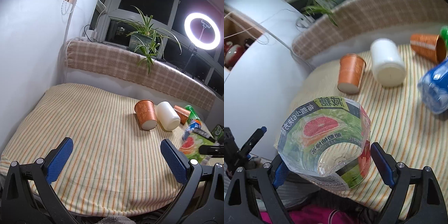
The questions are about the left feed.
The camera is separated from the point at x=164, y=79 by 45.1 centimetres.
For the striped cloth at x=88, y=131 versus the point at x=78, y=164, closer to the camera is the point at x=78, y=164.
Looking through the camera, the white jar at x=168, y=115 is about 32.8 centimetres away.
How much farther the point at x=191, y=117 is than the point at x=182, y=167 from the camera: 35.3 centimetres.
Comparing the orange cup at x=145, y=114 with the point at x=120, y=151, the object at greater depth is the orange cup at x=145, y=114.
